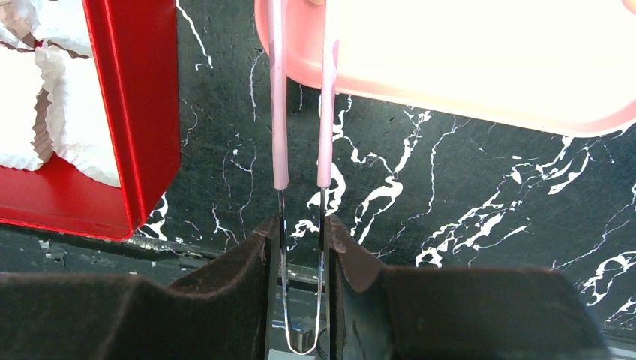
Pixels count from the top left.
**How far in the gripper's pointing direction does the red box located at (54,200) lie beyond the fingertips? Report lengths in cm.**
3 centimeters

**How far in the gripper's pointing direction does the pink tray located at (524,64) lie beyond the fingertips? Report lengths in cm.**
8 centimeters

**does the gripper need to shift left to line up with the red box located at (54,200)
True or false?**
True

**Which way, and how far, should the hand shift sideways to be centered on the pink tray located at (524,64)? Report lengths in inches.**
5 inches to the right

